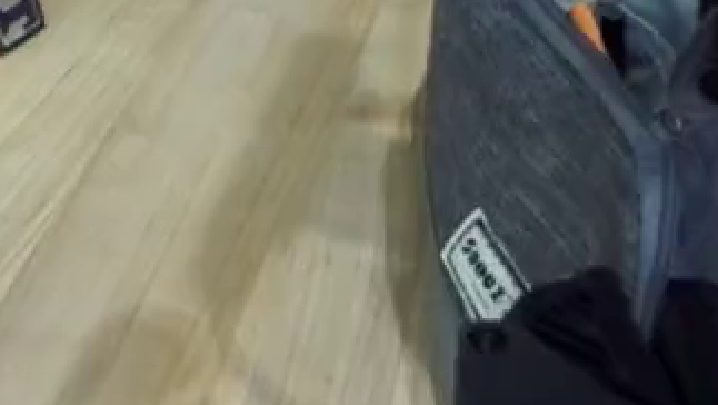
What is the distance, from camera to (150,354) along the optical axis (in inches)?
10.62

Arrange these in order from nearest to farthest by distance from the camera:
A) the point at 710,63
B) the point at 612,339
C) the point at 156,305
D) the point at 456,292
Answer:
the point at 612,339
the point at 710,63
the point at 456,292
the point at 156,305

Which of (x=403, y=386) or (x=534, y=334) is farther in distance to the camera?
(x=403, y=386)

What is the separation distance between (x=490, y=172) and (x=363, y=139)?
0.123 meters

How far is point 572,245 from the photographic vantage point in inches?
8.07

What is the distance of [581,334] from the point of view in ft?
0.449

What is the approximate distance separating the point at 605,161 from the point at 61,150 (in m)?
0.229

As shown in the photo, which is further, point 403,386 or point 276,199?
point 276,199

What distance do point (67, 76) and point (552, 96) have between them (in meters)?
0.241

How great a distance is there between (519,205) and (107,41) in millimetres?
248

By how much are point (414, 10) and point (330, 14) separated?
0.142 ft

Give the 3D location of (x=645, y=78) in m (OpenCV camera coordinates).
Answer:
(0.116, -0.050, 0.320)

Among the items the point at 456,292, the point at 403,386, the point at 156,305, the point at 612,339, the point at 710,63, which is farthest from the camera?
the point at 156,305

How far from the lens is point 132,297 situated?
0.287m

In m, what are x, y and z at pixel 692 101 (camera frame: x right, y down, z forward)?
(0.088, -0.027, 0.207)

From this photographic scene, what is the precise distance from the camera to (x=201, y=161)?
1.102ft

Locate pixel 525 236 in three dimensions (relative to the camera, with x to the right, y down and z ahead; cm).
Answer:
(4.5, 0.9, 21.6)

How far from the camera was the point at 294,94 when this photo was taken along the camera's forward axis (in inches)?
14.45

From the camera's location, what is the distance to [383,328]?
27.7 cm

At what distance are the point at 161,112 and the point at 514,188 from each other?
189mm

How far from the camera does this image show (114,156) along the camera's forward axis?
33.6cm

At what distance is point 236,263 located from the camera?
298 mm

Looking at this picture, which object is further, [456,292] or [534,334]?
[456,292]
